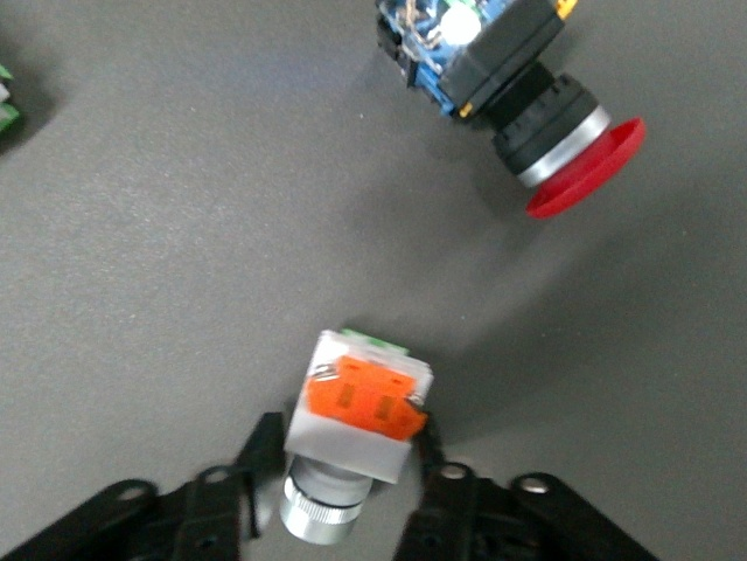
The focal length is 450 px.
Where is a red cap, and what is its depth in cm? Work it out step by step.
Pixel: (619, 145)
Edges: (577, 156), (600, 185)
Size in pixels = √((600 − 577)² + (185 − 156)²) = 37 px
Physical size ≈ 1.0 cm
Distance = focal length × physical size / size in pixels = 450 × 1.0 / 37 = 12.2 cm
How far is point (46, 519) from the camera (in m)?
0.169
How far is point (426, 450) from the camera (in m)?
0.132
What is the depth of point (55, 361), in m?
0.158
